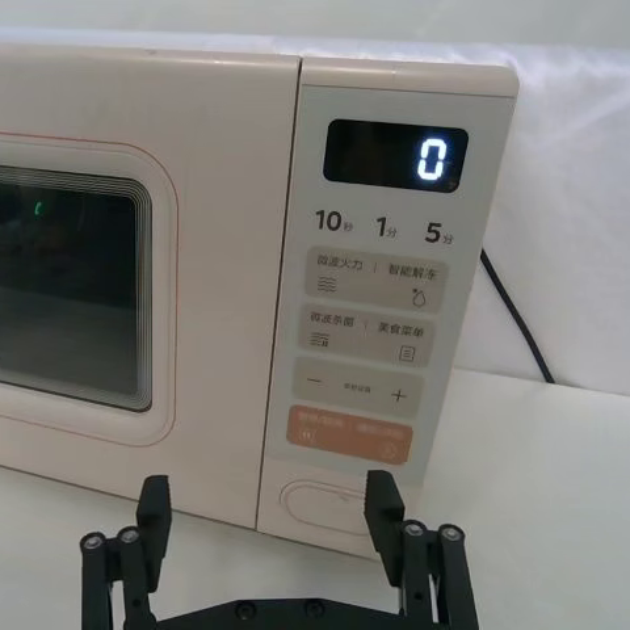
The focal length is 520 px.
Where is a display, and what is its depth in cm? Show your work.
Pixel: (395, 156)
Opposite edges: (326, 149), (463, 161)
Size in pixels = √((463 - 326)² + (161 - 149)²) = 138 px
Physical size ≈ 5.2 cm
Depth = focal length × physical size / size in pixels = 520 × 5.2 / 138 = 19.6 cm
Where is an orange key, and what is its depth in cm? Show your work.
Pixel: (349, 431)
Opposite edges: (287, 423), (410, 446)
Size in pixels = √((410 - 287)² + (446 - 423)²) = 125 px
Physical size ≈ 5.8 cm
Depth = focal length × physical size / size in pixels = 520 × 5.8 / 125 = 24.1 cm
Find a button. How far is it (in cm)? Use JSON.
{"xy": [335, 502], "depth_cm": 26.3}
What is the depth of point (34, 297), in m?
0.28
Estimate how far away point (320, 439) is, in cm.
25.2
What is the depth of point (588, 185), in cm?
43.0
